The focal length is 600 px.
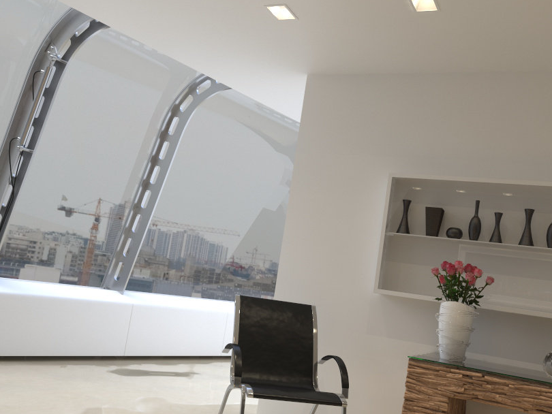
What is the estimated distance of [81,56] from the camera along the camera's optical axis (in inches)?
232

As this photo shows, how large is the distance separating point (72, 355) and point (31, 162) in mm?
2006

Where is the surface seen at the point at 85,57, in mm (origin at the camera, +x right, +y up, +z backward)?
(-1844, 1449, -5932)

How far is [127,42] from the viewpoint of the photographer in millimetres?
5944

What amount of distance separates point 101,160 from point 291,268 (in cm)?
268

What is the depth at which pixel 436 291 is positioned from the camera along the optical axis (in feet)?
14.1

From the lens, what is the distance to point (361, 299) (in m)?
4.69

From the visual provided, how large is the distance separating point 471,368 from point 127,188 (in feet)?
14.8

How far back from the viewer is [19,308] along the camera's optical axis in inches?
226

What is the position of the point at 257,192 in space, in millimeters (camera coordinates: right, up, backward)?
(-248, 202, -8369)

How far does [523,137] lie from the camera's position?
4384 millimetres

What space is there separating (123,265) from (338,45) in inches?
155

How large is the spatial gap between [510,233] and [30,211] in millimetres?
4539

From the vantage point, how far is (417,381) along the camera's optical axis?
3.66 metres

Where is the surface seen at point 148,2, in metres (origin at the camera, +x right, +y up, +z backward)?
(-0.90, 1.45, -4.32)

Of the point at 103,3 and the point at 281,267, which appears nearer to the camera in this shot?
the point at 103,3

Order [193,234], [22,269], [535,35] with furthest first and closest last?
[193,234], [22,269], [535,35]

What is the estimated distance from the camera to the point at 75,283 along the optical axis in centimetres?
676

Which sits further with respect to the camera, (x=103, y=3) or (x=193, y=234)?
(x=193, y=234)

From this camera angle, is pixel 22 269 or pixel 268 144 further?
pixel 268 144

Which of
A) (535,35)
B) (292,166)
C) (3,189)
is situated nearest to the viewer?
(535,35)

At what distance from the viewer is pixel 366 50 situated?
454 centimetres

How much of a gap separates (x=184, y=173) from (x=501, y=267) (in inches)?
168
